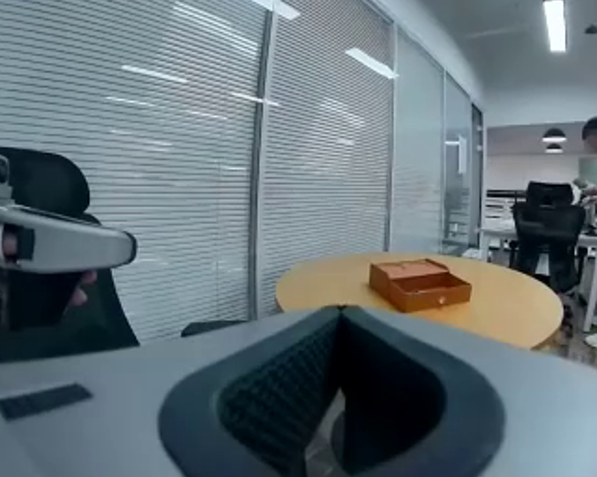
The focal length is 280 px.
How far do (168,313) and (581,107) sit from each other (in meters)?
5.318

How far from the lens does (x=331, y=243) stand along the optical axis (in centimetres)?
159.3

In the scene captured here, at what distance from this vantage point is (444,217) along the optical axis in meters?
2.768

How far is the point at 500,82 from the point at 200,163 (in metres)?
4.842

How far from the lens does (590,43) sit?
215.0 centimetres

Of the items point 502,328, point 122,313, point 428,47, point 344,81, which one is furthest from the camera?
point 428,47

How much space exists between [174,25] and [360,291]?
3.849 ft

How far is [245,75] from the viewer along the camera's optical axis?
106.6cm

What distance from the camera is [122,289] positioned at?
956 millimetres

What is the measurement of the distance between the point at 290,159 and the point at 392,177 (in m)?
0.950

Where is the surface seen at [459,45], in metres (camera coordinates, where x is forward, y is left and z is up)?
(2.670, -2.042, 2.431)

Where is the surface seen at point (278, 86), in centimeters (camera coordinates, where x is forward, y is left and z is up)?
(116.8, 10.8, 68.3)

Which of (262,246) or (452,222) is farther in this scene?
(452,222)

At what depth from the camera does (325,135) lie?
4.648 ft

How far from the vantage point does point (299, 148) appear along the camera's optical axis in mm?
1320

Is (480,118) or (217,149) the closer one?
(217,149)

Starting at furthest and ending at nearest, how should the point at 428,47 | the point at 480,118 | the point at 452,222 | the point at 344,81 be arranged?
the point at 480,118
the point at 452,222
the point at 428,47
the point at 344,81

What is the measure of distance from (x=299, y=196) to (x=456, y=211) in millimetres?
2478

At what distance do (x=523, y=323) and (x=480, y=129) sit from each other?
14.155 ft

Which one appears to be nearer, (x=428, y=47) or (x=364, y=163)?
(x=364, y=163)

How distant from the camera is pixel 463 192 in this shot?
317.4cm

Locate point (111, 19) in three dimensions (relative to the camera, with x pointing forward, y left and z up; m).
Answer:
(0.692, 0.664, 0.672)

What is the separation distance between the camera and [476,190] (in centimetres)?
365.2
